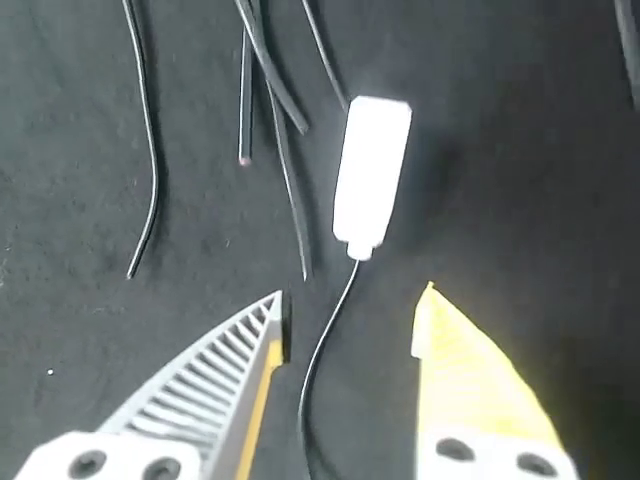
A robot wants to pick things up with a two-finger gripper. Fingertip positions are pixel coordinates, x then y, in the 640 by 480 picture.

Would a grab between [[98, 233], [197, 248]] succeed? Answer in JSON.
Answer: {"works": true}

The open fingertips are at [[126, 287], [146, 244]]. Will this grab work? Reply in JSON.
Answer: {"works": false, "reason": "finger_hits_object"}

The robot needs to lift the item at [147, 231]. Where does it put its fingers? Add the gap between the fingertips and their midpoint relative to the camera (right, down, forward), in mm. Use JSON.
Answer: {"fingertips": [[122, 240], [168, 254]], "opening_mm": 23, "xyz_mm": [-75, 6, 209]}

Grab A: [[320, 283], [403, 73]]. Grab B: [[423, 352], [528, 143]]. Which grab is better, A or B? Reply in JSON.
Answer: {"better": "A", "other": "misses"}

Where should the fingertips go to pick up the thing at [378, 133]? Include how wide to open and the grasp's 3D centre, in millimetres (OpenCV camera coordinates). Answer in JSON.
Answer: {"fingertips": [[319, 179], [426, 197]], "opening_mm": 42, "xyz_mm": [24, -18, 178]}

